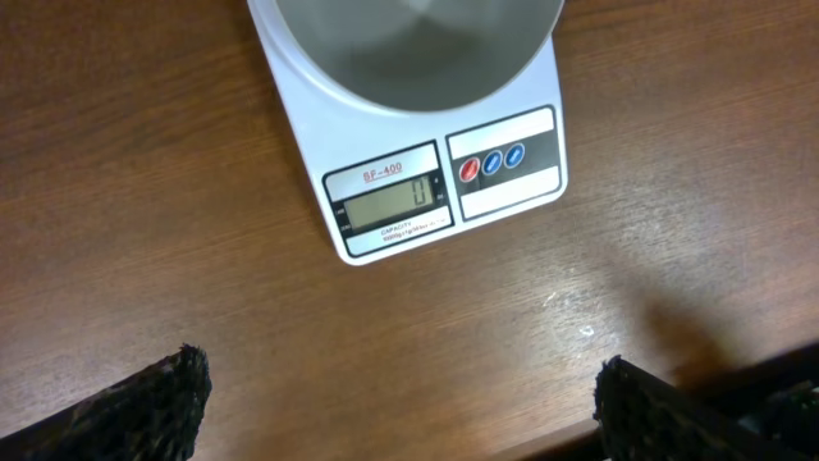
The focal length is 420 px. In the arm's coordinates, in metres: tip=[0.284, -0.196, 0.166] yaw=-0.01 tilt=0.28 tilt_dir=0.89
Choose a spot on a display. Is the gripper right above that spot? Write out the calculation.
Display: pixel (393, 204)
Where the gripper would land: (361, 226)
Gap right in the picture ≈ 0.019 m
Gap up in the picture ≈ 0.012 m
Picture right, in the arm's axes = (cos(yaw), sin(yaw)) = (cos(-0.01), sin(-0.01)) = (1.000, -0.010)
Picture up, in the arm's axes = (-sin(yaw), cos(yaw)) = (0.010, 1.000)
Move = gap right × picture right + gap up × picture up = 0.019 × (1.000, -0.010) + 0.012 × (0.010, 1.000) = (0.019, 0.012) m
New position = tip + move = (0.284, -0.196) + (0.019, 0.012) = (0.303, -0.184) m
Distance to move = √(0.019² + 0.012²) = 0.022 m
Lined up (within 0.02 m)? 0.022 ≥ 0.02, so no
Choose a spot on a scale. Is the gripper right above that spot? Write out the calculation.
Scale: pixel (307, 141)
Where the gripper would land: (361, 226)
Gap right in the picture ≈ -0.028 m
Gap up in the picture ≈ 0.049 m
Picture right, in the arm's axes = (cos(yaw), sin(yaw)) = (cos(-0.01), sin(-0.01)) = (1.000, -0.010)
Picture up, in the arm's axes = (-sin(yaw), cos(yaw)) = (0.010, 1.000)
Move = gap right × picture right + gap up × picture up = -0.028 × (1.000, -0.010) + 0.049 × (0.010, 1.000) = (-0.028, 0.049) m
New position = tip + move = (0.284, -0.196) + (-0.028, 0.049) = (0.256, -0.147) m
Distance to move = √((-0.028)² + 0.049²) = 0.056 m
Lined up (within 0.02 m)? 0.056 ≥ 0.02, so no
